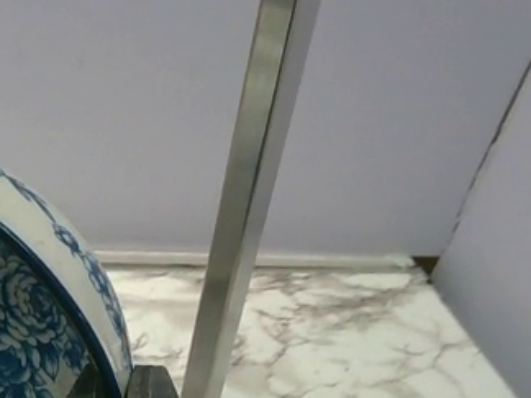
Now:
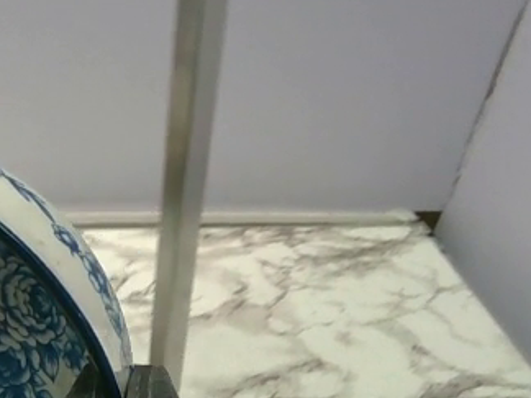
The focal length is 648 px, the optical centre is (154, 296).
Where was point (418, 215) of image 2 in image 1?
[415, 260]
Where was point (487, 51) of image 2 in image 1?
[496, 96]
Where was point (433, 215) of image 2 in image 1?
[430, 261]
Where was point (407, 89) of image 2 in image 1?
[412, 131]
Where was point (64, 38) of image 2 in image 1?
[53, 64]
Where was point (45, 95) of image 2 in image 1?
[28, 125]
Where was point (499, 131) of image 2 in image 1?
[505, 179]
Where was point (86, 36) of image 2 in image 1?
[76, 63]
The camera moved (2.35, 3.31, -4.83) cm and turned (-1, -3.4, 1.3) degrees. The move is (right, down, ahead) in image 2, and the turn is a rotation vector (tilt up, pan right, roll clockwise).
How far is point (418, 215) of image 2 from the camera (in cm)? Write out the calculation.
In image 1: (415, 260)
Lens distortion: small
Corrected for the turn = (415, 260) rotated by (1, 3.4, -1.3) degrees = (460, 241)
Shift in x = 460 - 418 = 42 px
Pixels from centre = 460 - 154 = 306 px
Depth = (focal length * move right - pixels from centre * move ahead) / shift = (648 * 2.35 - 306 * (-4.83)) / 42 = (1522.8 - (-1477.98)) / 42 = 3000.78 / 42 = 71.4 cm
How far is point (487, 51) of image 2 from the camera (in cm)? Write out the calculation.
In image 1: (496, 96)
Lens distortion: small
Corrected for the turn = (496, 96) rotated by (1, 3.4, -1.3) degrees = (544, 68)
Shift in x = 544 - 487 = 57 px
Pixels from centre = 544 - 154 = 390 px
Depth = (focal length * move right - pixels from centre * move ahead) / shift = (648 * 2.35 - 390 * (-4.83)) / 57 = (1522.8 - (-1883.7)) / 57 = 3406.5 / 57 = 59.8 cm
